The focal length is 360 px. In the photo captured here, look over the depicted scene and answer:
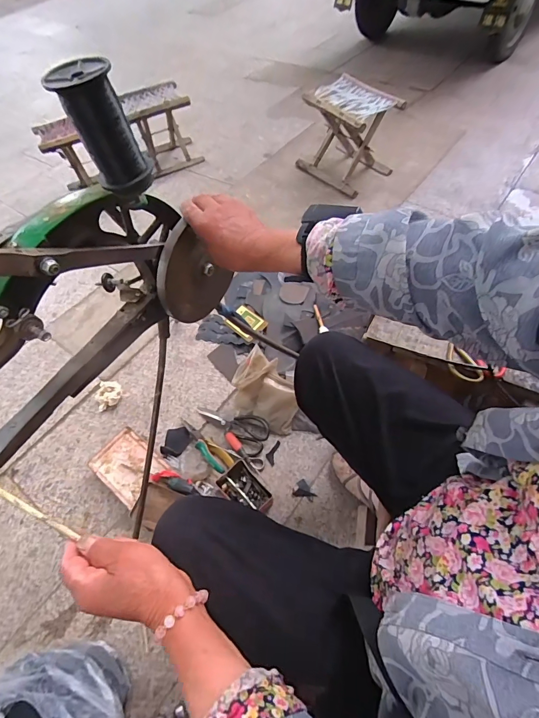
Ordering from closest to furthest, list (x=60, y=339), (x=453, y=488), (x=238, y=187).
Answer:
(x=453, y=488) → (x=60, y=339) → (x=238, y=187)

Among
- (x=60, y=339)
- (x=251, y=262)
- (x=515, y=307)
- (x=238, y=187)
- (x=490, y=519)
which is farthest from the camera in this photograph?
(x=238, y=187)

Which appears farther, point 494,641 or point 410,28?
point 410,28

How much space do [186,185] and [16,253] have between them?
1.314m

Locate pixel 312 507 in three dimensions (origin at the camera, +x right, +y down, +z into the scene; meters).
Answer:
(0.097, 0.332, 0.804)

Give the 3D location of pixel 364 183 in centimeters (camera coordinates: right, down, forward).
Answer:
(34.0, -62.5, 128.5)

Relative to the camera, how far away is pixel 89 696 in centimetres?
60.5

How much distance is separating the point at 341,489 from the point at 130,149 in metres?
0.749

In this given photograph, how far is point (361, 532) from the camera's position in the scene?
2.512 feet

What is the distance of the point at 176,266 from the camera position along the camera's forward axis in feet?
1.633

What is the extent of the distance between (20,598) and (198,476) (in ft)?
1.401

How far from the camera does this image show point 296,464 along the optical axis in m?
0.860

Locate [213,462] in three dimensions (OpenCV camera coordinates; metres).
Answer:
(-0.129, 0.237, 0.826)

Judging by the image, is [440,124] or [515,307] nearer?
[515,307]

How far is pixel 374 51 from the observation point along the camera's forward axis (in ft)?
5.850

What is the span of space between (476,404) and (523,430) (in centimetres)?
54.6

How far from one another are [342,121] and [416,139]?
0.394 m

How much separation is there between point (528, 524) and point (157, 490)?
2.351 ft

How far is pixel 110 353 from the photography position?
0.474 m

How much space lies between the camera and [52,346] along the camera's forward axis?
3.490ft

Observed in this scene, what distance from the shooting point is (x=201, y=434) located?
0.903 meters

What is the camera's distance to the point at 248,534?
456mm

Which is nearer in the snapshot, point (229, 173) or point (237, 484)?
point (237, 484)
